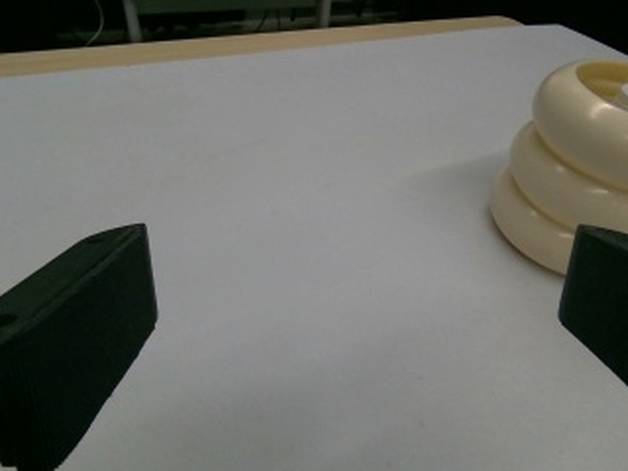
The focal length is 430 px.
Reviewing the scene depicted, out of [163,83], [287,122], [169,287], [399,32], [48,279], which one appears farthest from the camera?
[399,32]

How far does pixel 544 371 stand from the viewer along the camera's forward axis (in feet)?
0.688

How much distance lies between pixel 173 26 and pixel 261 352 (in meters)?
1.980

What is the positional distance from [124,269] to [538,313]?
230mm

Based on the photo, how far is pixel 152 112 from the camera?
1.112ft

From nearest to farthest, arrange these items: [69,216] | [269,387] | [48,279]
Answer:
[48,279], [269,387], [69,216]

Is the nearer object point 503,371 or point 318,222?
point 503,371

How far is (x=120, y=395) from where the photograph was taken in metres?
0.184

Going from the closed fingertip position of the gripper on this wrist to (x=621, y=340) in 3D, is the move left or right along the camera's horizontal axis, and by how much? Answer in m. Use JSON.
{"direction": "right", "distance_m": 0.044}

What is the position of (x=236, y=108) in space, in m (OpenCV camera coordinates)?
(-0.064, -0.105, 0.356)

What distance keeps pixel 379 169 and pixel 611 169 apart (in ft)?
0.494

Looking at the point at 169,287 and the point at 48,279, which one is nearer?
the point at 48,279

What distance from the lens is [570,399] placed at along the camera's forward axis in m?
0.200

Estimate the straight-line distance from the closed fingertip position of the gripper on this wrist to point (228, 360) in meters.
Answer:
0.118

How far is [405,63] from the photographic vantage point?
453 millimetres

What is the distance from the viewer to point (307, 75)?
0.410 m

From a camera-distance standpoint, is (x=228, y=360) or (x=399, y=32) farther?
(x=399, y=32)

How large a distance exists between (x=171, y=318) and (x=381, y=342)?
10.5 cm

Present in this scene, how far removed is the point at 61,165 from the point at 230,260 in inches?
5.51

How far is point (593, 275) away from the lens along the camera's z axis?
0.272 feet

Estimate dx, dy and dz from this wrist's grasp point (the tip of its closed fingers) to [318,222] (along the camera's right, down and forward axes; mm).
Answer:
(-11, -10, 159)

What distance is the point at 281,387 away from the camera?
0.193 meters

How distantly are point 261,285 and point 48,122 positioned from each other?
8.52 inches

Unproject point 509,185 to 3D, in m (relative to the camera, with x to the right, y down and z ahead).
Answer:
(0.125, -0.032, 0.266)

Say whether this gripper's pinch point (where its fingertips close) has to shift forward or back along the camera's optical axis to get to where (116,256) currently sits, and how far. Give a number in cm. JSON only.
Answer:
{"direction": "back", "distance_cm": 3.7}

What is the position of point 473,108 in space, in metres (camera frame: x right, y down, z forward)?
(0.152, -0.120, 0.398)

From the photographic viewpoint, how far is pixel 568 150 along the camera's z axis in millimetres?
213
